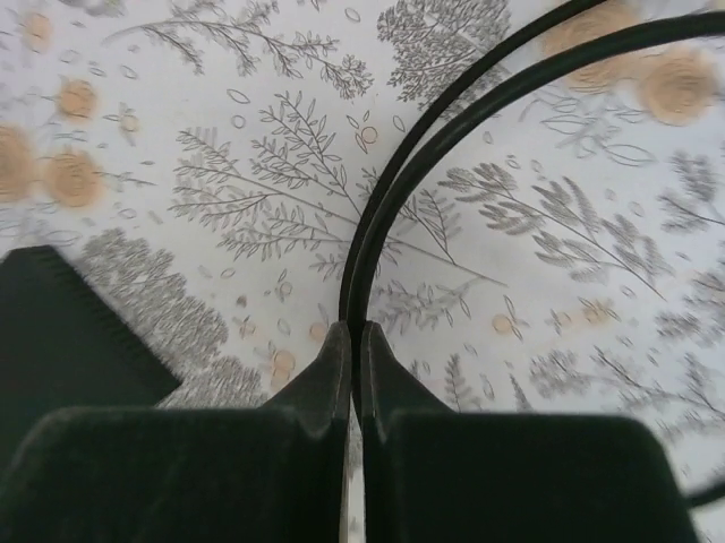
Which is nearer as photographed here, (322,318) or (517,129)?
(517,129)

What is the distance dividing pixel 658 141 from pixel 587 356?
0.099m

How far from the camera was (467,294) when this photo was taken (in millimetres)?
209

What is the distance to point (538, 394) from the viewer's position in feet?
0.696

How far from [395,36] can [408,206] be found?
0.244 ft

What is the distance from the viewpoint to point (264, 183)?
0.212 meters

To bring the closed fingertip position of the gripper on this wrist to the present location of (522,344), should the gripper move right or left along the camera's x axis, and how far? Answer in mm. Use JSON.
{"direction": "right", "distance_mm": 77}

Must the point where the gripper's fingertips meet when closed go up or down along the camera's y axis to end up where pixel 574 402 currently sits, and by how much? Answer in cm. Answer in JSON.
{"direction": "down", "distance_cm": 4.1}

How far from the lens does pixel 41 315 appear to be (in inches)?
8.20

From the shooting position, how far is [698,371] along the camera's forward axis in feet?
0.661

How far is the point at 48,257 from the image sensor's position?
0.219 metres

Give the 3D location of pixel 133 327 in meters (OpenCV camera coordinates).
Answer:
(-0.120, 0.027, 0.232)

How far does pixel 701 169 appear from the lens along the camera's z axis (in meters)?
0.188

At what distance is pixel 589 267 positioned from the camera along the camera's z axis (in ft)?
0.656

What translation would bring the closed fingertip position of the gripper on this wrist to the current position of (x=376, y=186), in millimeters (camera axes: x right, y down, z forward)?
(8, -61, 55)

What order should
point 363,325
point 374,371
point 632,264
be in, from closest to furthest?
point 374,371 < point 363,325 < point 632,264

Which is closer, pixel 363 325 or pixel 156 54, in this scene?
pixel 363 325

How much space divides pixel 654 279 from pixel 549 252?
0.156 ft

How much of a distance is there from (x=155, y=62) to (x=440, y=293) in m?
0.173

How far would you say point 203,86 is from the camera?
208 mm

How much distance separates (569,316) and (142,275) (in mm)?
210

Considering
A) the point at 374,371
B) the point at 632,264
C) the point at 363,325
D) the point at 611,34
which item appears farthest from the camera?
the point at 632,264

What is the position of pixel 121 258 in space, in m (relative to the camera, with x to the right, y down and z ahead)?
(-0.124, -0.009, 0.226)

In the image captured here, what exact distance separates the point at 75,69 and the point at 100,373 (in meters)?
0.148

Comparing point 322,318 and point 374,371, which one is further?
point 322,318

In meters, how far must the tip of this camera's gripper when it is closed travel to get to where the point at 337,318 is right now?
0.070

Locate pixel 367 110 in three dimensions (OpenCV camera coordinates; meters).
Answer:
(0.002, -0.075, 0.201)
